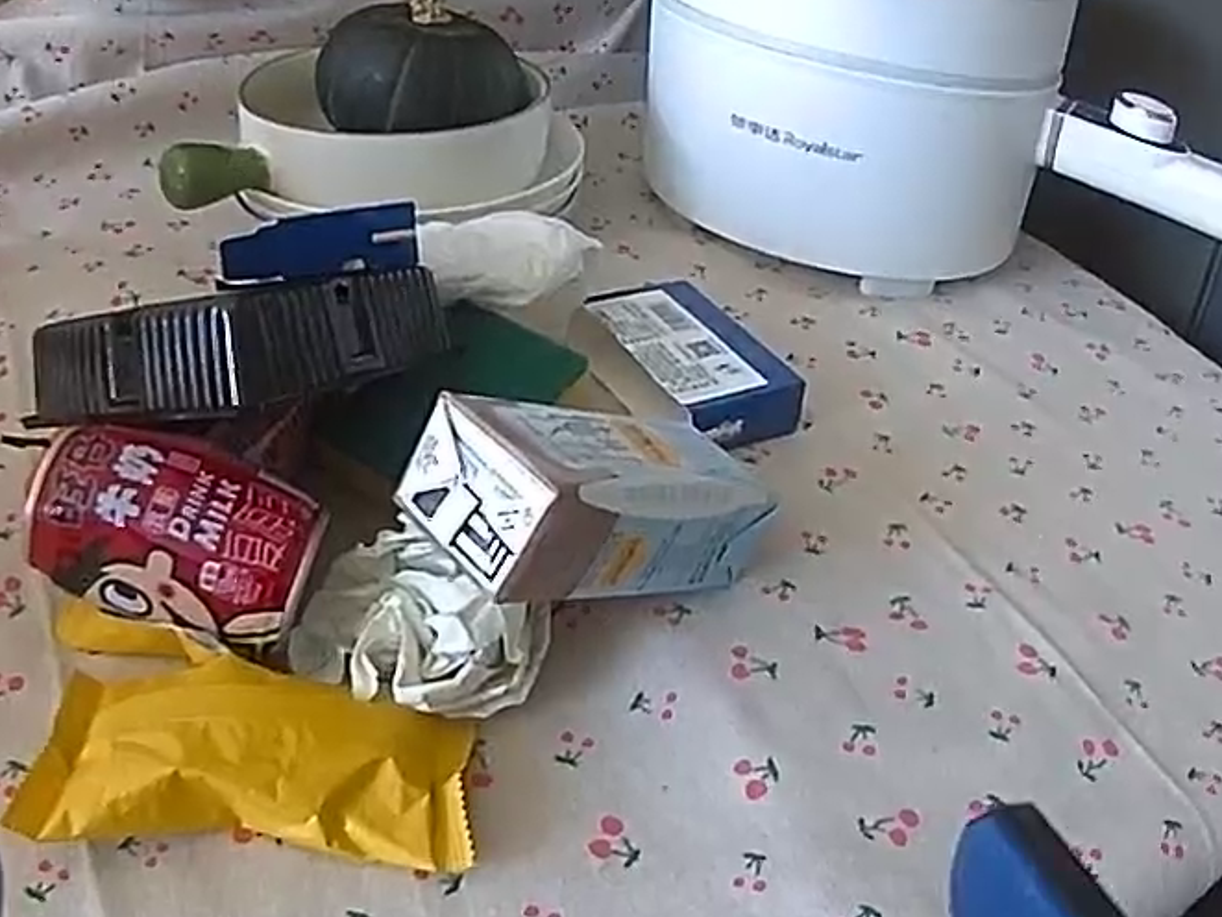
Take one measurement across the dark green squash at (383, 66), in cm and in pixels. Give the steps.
Real size ≈ 9.2 cm
Opposite edges: (315, 79), (507, 45)
Apparent size = √((507 − 315)² + (79 − 45)²) = 195 px
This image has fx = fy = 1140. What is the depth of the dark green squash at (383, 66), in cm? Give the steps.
Depth = focal length × real size ÷ apparent size = 1140 × 9.2 ÷ 195 = 53.8 cm
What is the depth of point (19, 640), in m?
0.35
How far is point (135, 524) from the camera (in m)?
0.32
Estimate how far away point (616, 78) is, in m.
0.70
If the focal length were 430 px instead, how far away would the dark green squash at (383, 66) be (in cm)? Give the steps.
Depth = focal length × real size ÷ apparent size = 430 × 9.2 ÷ 195 = 20.3 cm
